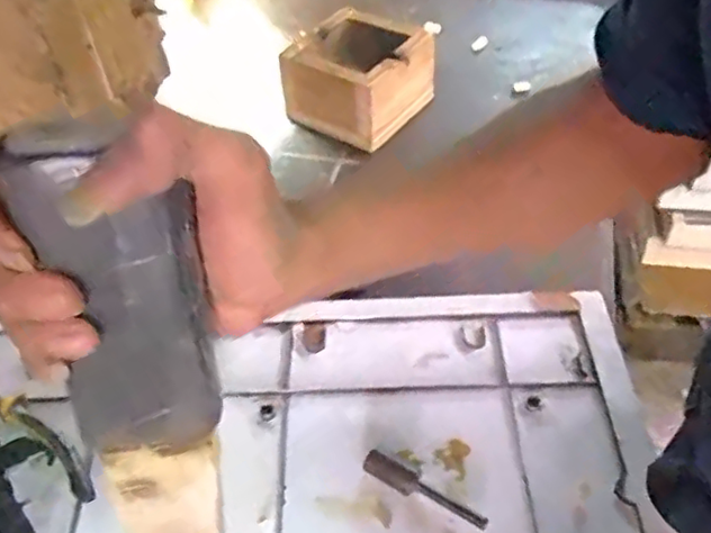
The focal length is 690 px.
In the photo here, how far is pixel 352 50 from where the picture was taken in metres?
0.75

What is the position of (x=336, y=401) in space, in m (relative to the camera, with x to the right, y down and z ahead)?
(-0.014, 0.099, 0.498)

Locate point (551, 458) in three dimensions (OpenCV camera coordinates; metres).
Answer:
(0.131, 0.128, 0.459)

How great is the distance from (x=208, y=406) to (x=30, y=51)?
231 mm

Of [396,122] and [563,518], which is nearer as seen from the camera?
[563,518]

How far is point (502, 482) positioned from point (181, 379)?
0.27 metres

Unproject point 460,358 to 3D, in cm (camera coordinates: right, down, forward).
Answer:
(7.9, 6.9, 51.8)

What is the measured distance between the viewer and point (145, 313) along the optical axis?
0.783ft

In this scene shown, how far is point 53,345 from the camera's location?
23.2cm

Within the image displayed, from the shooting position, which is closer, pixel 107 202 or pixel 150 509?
pixel 107 202

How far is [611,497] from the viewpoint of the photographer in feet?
1.44

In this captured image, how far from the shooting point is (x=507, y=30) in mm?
857

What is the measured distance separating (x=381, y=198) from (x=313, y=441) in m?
0.24

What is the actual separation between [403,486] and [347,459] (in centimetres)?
4.6

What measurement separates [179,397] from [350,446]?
23.3 centimetres

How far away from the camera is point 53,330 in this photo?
228mm

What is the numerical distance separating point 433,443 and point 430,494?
0.04 metres

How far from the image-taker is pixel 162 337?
0.25 meters

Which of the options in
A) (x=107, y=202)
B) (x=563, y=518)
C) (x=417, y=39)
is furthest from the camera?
(x=417, y=39)

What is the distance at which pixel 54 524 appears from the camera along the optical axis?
44.1cm

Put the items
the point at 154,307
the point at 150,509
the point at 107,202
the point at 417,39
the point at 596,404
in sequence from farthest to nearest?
the point at 417,39
the point at 596,404
the point at 150,509
the point at 154,307
the point at 107,202

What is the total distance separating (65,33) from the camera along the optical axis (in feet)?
1.24

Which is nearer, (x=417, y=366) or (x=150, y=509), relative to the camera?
(x=150, y=509)
